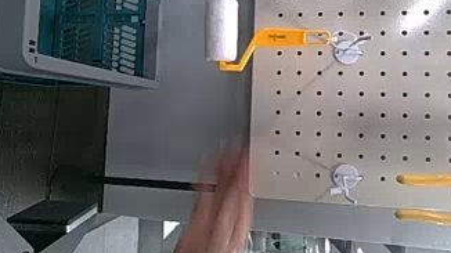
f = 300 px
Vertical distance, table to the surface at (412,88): 27 mm
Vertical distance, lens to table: 469 mm
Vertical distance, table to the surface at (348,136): 29 mm
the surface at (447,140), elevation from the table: 25 mm
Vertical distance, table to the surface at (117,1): 132 mm
